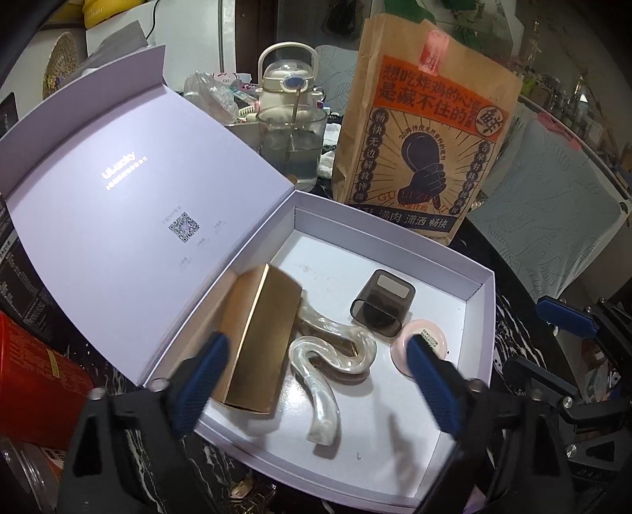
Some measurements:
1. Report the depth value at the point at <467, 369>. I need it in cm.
16.9 cm.
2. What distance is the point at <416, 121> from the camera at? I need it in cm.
16.5 cm.
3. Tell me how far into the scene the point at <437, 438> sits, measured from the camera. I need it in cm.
15.0 cm.
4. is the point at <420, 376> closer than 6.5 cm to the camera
No.
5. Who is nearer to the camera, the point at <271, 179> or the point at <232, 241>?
The point at <232, 241>.
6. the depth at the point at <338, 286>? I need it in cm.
23.5 cm.
